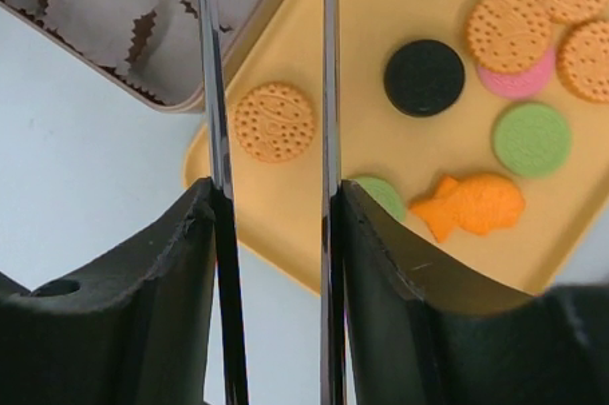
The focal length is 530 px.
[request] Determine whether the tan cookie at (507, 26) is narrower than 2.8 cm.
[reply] no
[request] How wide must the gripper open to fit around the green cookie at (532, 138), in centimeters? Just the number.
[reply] 4.4
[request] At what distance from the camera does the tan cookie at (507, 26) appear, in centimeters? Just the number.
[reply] 29.3
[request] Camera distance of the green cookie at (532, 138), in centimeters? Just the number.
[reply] 30.3
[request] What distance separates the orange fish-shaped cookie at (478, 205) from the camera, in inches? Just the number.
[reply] 11.7
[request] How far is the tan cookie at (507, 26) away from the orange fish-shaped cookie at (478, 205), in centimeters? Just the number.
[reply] 10.3
